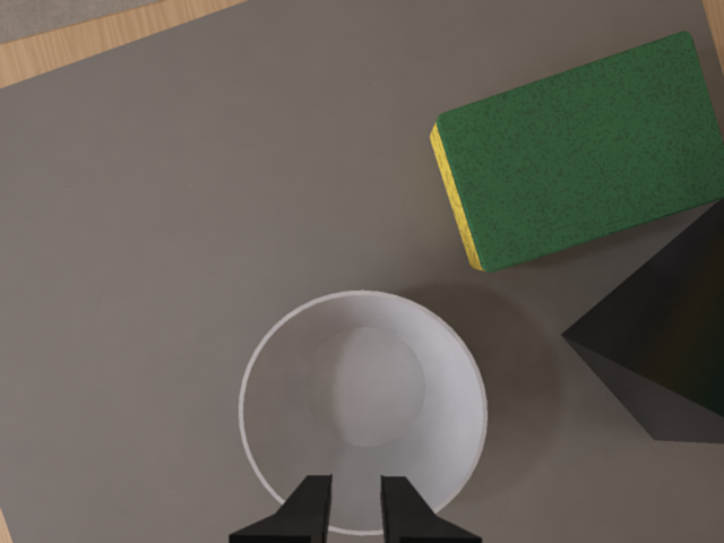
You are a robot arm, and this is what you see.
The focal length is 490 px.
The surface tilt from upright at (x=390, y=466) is 33°.
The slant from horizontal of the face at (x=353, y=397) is 0°.
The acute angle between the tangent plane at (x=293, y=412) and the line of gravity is 34°.
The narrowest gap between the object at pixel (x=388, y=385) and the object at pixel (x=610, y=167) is 2.9 cm.
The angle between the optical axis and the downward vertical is 4°.
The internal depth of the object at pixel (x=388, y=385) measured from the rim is 4.0 cm.
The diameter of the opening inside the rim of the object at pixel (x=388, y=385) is 10.0 cm.
